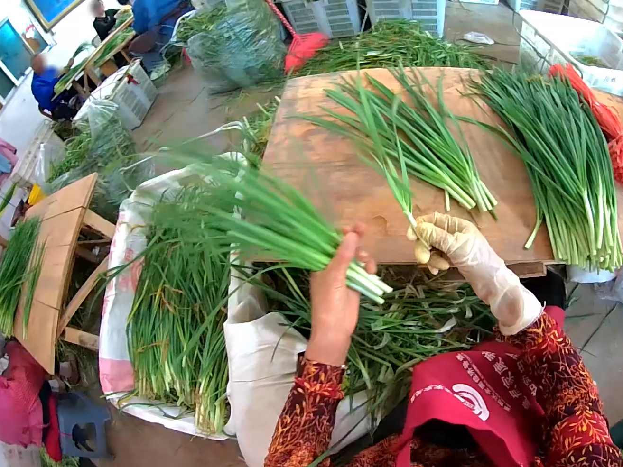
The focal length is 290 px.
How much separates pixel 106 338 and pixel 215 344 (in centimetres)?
38.6

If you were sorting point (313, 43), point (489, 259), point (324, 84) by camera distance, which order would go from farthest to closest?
point (313, 43) → point (324, 84) → point (489, 259)

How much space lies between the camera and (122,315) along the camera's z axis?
0.701m

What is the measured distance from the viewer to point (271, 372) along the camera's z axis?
40.9cm

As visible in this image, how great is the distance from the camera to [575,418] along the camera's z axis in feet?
0.531

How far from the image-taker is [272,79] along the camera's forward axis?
1.441m

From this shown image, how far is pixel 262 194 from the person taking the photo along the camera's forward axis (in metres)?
0.332

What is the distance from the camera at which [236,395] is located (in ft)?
1.373

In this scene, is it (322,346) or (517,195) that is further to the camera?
(517,195)

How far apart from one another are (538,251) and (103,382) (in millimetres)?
1008

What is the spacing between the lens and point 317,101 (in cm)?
57.8

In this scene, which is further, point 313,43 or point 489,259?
point 313,43

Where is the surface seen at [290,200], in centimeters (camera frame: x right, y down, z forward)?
(-2.5, -3.9, 33.9)

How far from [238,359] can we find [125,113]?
73.78 inches

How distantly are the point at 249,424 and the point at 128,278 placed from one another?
1.980 feet

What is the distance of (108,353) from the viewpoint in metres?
0.608

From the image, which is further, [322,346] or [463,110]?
[463,110]

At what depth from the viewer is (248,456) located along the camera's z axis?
41.4cm

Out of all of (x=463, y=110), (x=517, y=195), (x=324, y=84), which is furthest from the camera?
(x=324, y=84)

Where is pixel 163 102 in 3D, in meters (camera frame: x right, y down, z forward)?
(-1.188, -1.005, 1.903)

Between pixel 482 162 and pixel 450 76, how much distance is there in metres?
0.247

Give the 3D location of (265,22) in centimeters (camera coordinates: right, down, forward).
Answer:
(-27.3, -109.4, 121.9)

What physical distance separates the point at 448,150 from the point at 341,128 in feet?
0.650
